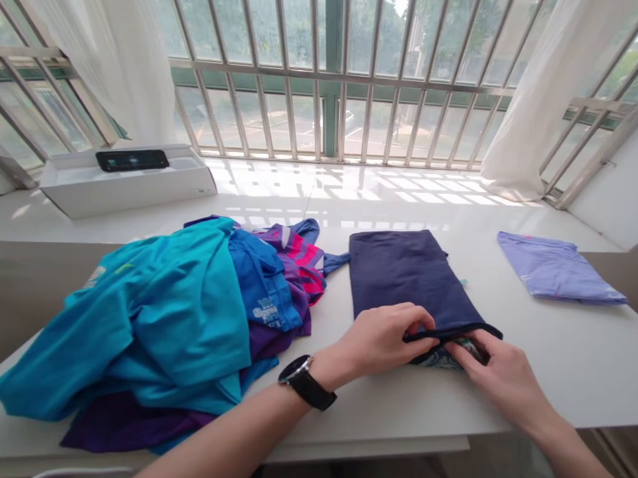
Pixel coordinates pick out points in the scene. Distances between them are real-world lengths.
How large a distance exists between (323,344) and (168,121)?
111.6 centimetres

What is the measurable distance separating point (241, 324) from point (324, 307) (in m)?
0.134

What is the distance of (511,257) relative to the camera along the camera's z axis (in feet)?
1.621

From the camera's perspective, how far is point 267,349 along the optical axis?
0.372 m

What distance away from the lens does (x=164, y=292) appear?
1.213 ft

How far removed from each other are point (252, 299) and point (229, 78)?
1.005 meters

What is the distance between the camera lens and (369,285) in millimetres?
456

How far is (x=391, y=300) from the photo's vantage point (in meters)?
0.421

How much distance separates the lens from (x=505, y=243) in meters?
0.530

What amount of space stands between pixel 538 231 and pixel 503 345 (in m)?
0.944

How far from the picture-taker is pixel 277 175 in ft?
4.226

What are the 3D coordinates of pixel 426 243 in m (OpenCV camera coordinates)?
(0.231, 0.015, 0.537)

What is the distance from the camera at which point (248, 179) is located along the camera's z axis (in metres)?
1.320

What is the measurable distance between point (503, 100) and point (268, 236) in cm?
109.8

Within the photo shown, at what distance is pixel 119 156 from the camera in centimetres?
91.5

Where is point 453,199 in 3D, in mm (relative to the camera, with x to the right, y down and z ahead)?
(491, -189, 874)

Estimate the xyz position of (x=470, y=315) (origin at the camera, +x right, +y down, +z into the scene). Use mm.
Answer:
(240, 161, 394)
